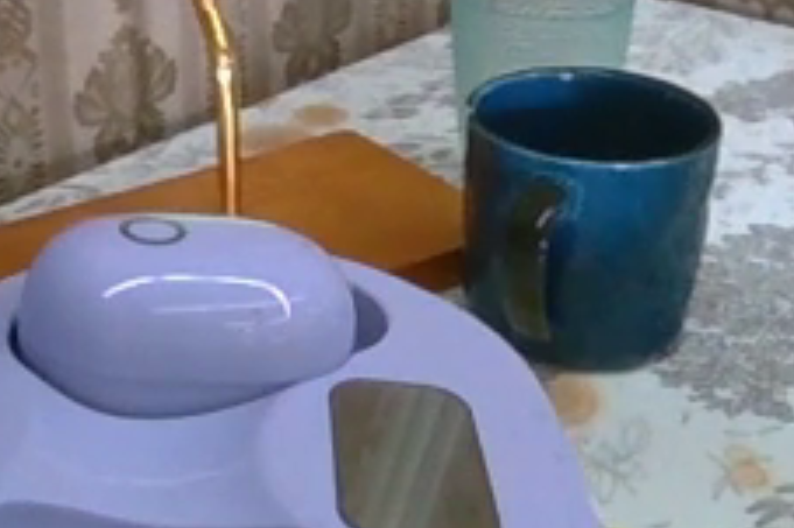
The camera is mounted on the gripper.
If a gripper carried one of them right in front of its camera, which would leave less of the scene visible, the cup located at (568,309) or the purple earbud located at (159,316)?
The cup.
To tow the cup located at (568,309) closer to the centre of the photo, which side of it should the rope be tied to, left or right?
Left.
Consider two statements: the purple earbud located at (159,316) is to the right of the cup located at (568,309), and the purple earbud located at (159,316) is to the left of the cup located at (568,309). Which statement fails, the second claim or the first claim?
The first claim.
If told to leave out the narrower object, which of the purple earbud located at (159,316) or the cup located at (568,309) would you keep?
The cup.
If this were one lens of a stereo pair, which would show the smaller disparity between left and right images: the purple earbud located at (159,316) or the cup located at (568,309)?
The cup.
